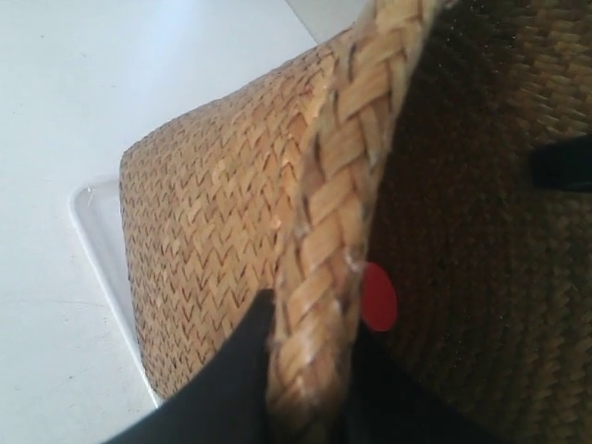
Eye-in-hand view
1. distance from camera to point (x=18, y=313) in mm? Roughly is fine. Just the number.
359
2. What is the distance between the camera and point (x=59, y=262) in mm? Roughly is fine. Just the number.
394
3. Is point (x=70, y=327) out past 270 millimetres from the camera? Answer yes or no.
Yes.
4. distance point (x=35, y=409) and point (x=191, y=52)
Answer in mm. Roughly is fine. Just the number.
459
